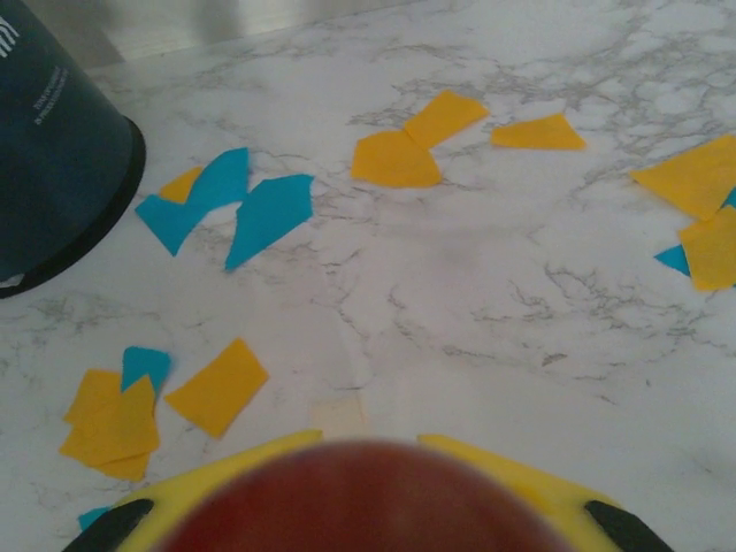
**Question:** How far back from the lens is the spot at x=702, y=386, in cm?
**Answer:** about 23.5 centimeters

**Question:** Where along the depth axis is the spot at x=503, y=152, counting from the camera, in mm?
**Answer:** about 343 millimeters

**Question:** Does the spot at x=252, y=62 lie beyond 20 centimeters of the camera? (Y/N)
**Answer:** Y

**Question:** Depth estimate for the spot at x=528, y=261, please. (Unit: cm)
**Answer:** about 29.3 centimeters

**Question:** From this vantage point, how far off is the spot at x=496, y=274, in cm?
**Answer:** about 29.4 centimeters

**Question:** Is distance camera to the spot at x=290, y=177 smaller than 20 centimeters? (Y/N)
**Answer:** N

